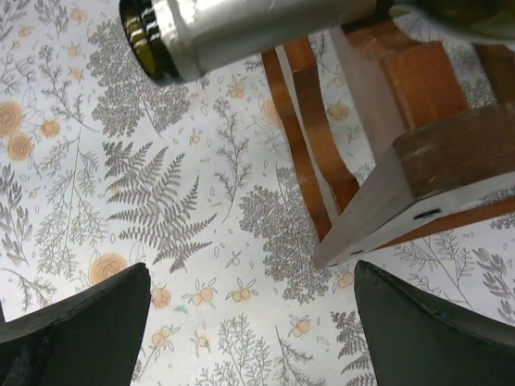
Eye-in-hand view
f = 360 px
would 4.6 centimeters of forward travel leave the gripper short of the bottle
No.
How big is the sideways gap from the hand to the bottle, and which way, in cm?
It comes to 1.8 centimeters left.
